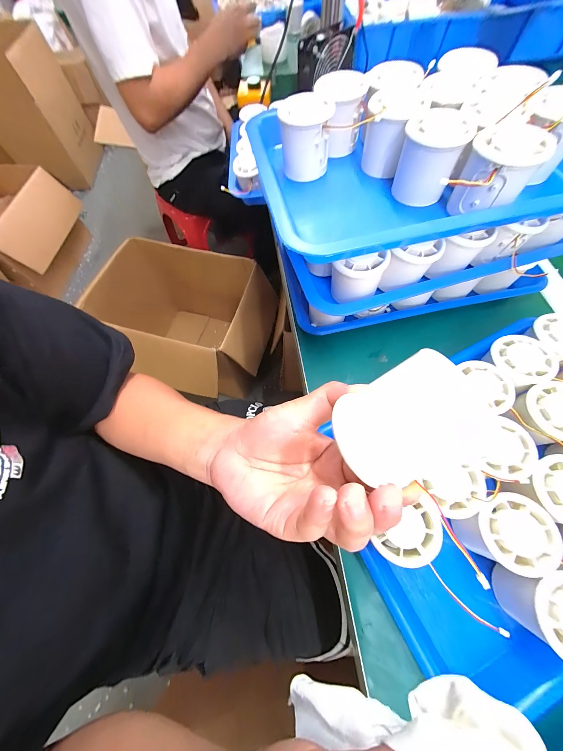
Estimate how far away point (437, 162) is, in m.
0.23
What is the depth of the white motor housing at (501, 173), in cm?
22.8
